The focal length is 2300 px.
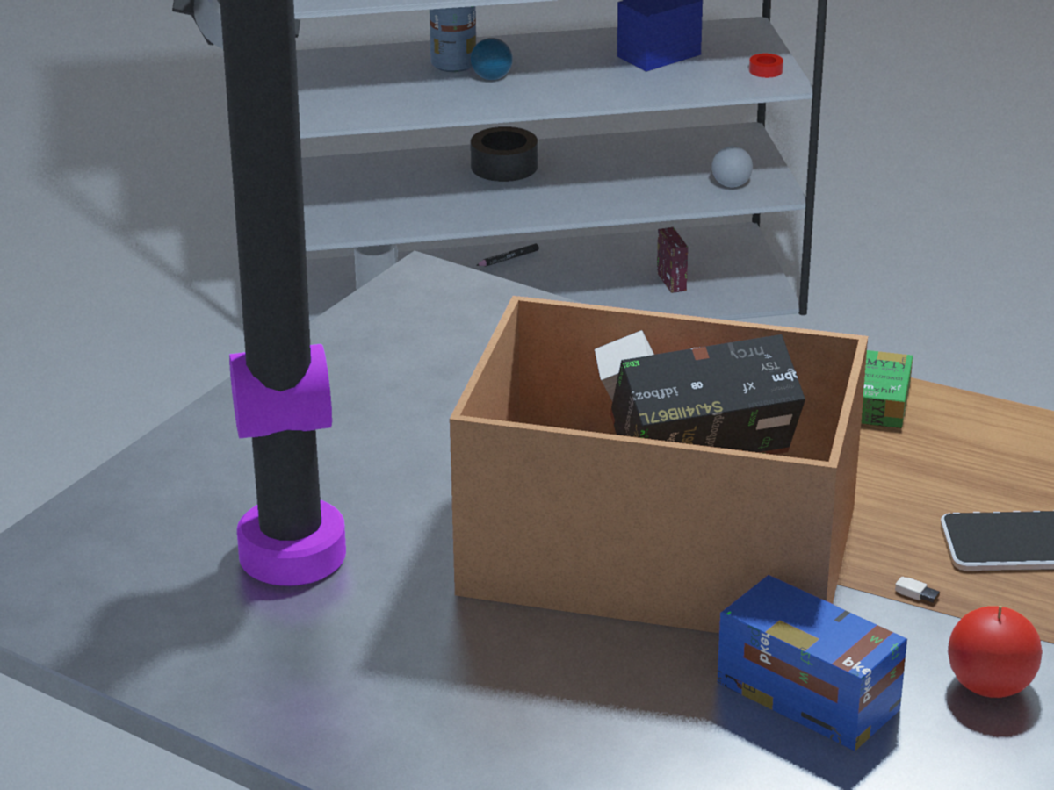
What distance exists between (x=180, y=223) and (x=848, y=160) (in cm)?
124.7

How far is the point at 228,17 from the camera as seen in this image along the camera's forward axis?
158.7 cm

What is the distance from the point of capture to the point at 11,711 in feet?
9.72

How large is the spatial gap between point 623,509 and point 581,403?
0.21 metres

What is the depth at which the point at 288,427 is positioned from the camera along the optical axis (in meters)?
1.81

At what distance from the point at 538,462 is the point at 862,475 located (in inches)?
14.49

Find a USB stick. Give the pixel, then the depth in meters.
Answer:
[916,590], 1.853 meters

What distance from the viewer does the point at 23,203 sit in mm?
4190

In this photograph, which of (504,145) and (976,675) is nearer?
(976,675)

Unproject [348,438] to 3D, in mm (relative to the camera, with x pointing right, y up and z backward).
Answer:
(-161, -39, -2070)

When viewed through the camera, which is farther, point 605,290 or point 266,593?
point 605,290

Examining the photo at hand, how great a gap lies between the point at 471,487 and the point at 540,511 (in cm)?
5.8

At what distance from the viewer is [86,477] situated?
79.47 inches

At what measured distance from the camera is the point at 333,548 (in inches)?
74.00

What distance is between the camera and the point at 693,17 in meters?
3.69

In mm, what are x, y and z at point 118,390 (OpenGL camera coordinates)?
(-647, 8, -3633)

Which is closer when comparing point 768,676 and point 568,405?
point 768,676

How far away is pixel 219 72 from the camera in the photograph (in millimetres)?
4684
